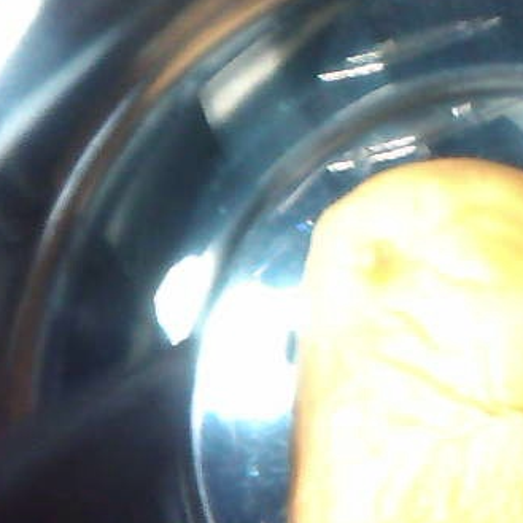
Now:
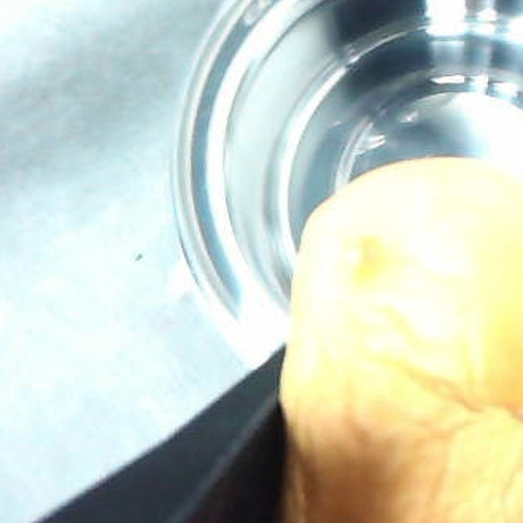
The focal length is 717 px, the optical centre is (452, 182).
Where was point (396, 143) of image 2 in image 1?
hidden
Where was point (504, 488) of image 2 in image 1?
moved
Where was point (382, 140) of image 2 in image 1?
hidden
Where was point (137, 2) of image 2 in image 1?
out of view
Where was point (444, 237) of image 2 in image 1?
moved
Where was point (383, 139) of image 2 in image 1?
hidden
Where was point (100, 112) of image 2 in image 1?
out of view
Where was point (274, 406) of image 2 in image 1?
on the gripper
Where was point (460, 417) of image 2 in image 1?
moved
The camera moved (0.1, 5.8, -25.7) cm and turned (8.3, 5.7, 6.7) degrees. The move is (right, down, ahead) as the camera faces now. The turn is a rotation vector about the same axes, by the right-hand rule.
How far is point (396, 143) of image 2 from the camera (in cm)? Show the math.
Same point in image 1: hidden, so can't triangulate
Depth by eye ≈ 40.5 cm
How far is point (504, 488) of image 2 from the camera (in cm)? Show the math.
Same point in image 1: it moved, so can't triangulate
Depth by eye ≈ 7.9 cm
